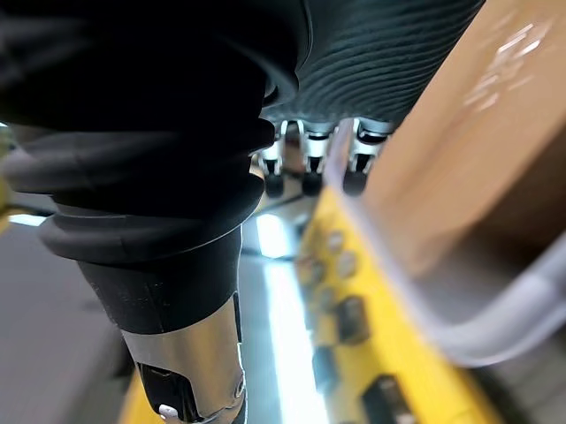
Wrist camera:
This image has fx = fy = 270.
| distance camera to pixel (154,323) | 6.9 centimeters |
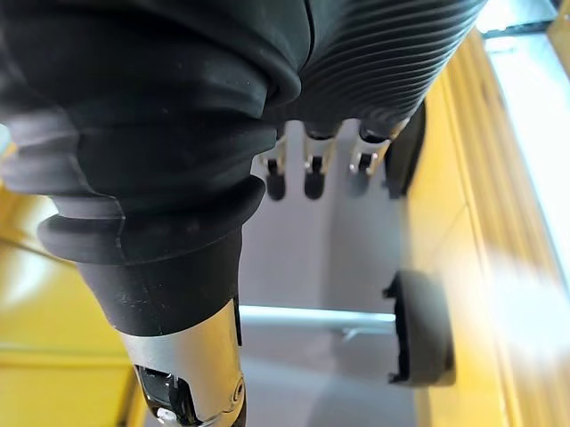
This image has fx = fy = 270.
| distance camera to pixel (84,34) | 3.8 centimeters |
